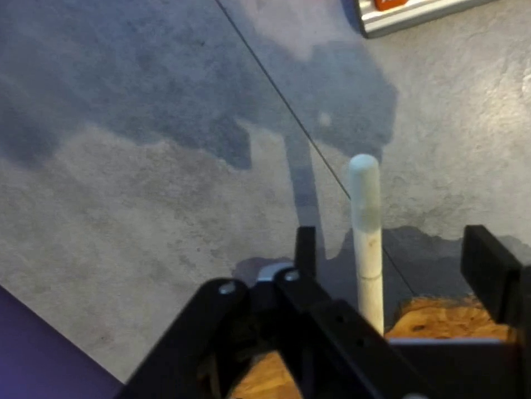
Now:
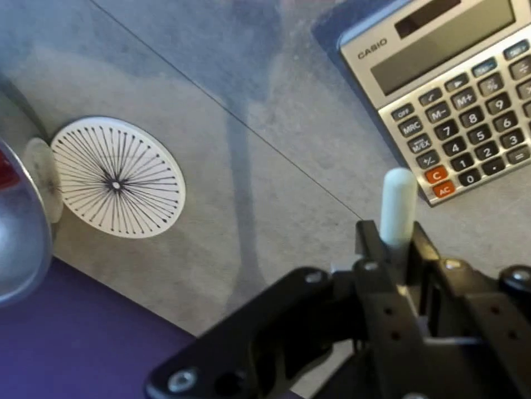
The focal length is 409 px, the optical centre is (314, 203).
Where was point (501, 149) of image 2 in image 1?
out of view
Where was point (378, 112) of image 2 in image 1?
out of view
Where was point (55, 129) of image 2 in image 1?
out of view
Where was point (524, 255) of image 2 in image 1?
[480, 172]
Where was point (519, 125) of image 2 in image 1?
out of view
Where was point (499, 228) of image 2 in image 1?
[457, 113]
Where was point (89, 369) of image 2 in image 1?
out of view
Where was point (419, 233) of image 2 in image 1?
on the gripper
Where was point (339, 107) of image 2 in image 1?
out of view
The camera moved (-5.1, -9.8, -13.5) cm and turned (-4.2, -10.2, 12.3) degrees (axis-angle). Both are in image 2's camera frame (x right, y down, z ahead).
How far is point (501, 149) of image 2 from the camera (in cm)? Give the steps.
In image 1: out of view, so can't triangulate
Depth ≈ 27.6 cm
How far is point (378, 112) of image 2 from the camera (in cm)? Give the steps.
In image 1: out of view, so can't triangulate
Depth ≈ 26.6 cm
